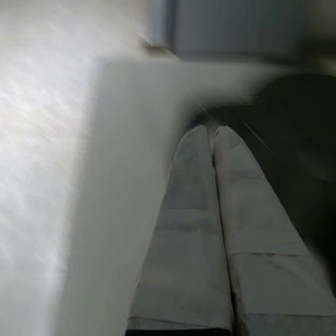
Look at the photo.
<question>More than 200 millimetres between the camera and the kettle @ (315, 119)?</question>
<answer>yep</answer>
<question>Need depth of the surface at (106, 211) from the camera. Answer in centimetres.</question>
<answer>59.2 centimetres</answer>
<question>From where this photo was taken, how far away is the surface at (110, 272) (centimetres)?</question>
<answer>53.8 centimetres</answer>
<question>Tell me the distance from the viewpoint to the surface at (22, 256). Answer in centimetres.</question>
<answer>144.5 centimetres</answer>
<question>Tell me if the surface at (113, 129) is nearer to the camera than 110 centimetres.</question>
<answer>yep</answer>
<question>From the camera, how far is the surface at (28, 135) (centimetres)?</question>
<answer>177.8 centimetres</answer>
